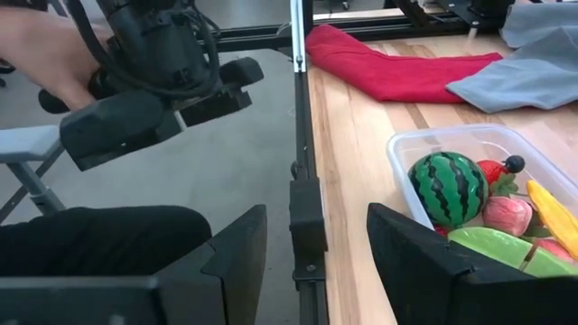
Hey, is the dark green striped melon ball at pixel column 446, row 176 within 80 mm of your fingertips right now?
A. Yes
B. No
B
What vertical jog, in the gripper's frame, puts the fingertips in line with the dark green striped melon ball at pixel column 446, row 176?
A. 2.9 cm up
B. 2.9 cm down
B
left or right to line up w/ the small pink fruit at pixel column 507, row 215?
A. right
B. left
A
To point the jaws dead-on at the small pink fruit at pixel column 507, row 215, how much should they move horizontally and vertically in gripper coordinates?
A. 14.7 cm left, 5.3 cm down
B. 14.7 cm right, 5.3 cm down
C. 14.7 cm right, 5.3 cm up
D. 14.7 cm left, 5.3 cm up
B
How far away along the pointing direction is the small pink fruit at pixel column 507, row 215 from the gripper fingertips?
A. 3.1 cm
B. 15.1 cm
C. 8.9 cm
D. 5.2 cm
C
